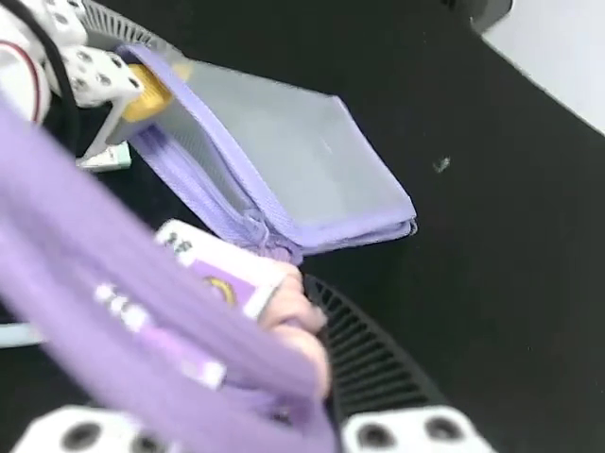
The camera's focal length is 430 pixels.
In the real scene, pixel (299, 91) and pixel (524, 254) are separated by 27 centimeters, point to point.
The vector from pixel (588, 202) to pixel (341, 264) has a length of 32 centimeters.
Depth comparison of pixel (341, 264) and pixel (524, 254): the farther is pixel (524, 254).
Pixel (588, 202) lies at roughly 48 centimeters from the camera.
The camera sees pixel (299, 91) at a depth of 37 centimeters.
